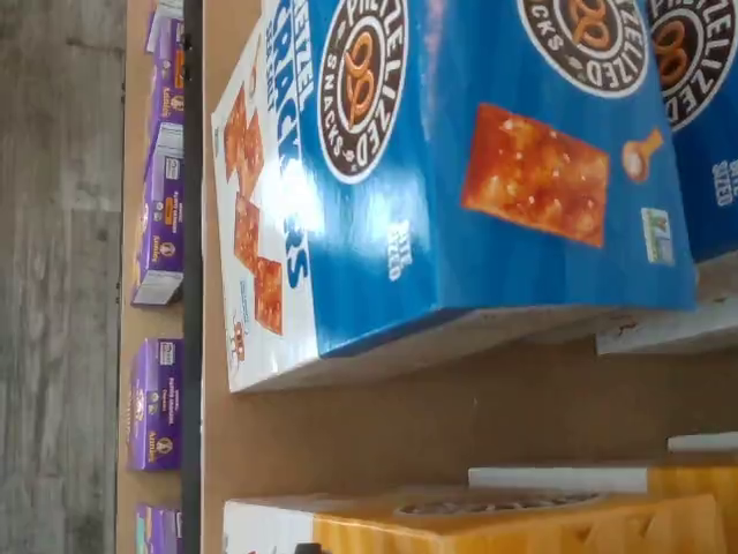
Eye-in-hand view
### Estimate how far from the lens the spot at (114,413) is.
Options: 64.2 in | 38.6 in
38.6 in

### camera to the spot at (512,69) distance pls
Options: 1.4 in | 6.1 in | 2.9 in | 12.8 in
6.1 in

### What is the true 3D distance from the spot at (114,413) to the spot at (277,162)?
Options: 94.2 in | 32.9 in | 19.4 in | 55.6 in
32.9 in

